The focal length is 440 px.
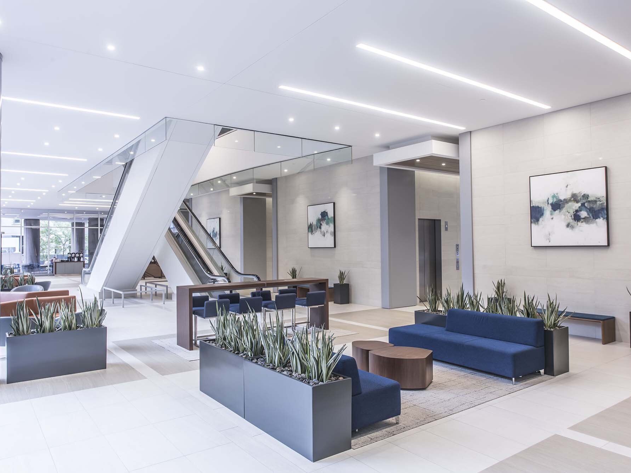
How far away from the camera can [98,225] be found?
2618 cm

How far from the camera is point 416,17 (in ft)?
13.6

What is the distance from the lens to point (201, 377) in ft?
15.1

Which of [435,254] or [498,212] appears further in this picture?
[435,254]

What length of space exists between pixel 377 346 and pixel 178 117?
194 inches

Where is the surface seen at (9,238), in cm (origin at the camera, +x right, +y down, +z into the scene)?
(-1621, 11, 2389)

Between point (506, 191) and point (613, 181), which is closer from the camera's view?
point (613, 181)

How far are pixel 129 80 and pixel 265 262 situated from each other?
11.1m

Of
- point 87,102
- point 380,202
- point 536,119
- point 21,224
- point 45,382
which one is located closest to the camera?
point 45,382

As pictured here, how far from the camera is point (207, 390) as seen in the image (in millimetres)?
4460

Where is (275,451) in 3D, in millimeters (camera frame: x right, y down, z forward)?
(-286, 1563, 3234)

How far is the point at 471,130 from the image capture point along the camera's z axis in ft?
27.9

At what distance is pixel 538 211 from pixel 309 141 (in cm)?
448

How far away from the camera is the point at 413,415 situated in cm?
389

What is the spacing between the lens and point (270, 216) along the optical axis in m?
17.0

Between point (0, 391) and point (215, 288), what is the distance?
289 centimetres

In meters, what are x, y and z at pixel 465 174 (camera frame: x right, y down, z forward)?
(2.96, -1.22, 8.67)

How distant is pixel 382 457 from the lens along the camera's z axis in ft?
10.2

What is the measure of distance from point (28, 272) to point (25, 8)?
24.2 metres

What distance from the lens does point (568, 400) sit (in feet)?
13.8

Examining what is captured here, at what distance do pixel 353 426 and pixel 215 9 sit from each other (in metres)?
3.74

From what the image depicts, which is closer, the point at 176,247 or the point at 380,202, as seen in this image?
the point at 380,202

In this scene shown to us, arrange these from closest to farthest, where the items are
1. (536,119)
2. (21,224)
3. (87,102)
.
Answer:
1. (87,102)
2. (536,119)
3. (21,224)
